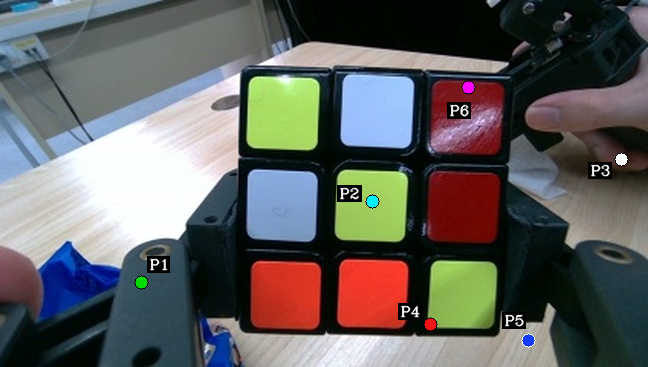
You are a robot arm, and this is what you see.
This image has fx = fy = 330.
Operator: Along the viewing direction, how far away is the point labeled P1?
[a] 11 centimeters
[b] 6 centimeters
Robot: [b] 6 centimeters
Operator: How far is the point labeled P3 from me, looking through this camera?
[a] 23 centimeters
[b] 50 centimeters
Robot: [a] 23 centimeters
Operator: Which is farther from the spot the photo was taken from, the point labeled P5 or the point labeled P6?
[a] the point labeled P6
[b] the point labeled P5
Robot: [b] the point labeled P5
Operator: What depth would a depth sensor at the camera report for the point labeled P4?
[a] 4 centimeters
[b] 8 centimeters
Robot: [b] 8 centimeters
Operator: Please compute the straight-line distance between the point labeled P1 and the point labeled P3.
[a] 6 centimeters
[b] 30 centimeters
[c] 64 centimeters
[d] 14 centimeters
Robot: [b] 30 centimeters
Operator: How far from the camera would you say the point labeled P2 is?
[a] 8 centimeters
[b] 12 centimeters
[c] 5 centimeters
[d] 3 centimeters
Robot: [a] 8 centimeters
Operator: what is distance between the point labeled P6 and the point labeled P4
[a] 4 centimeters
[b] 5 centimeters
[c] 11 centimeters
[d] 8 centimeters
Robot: [b] 5 centimeters
